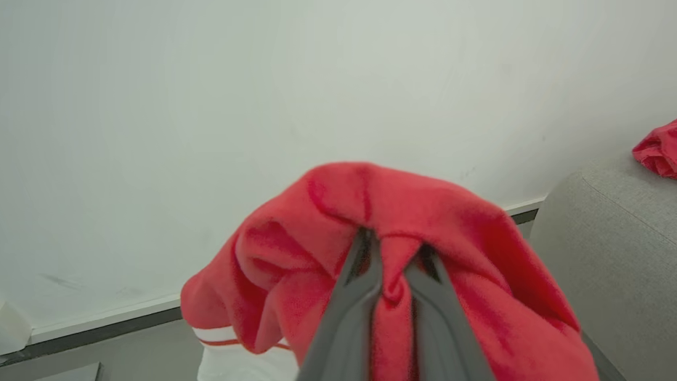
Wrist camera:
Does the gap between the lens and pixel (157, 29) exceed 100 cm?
no
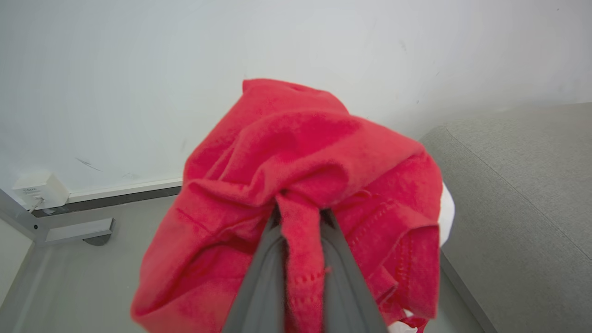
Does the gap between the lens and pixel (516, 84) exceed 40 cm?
yes
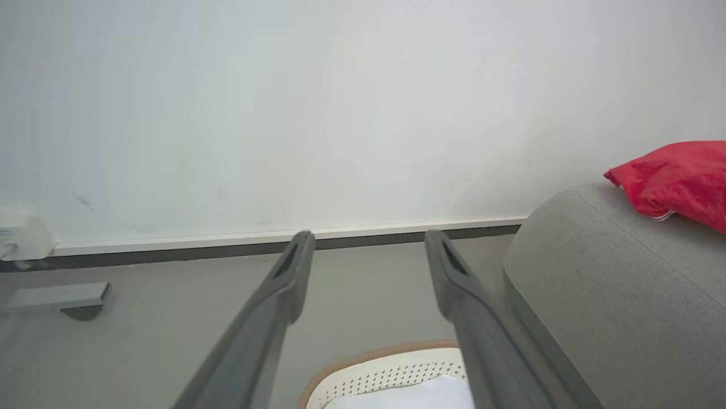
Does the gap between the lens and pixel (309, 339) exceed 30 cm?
yes
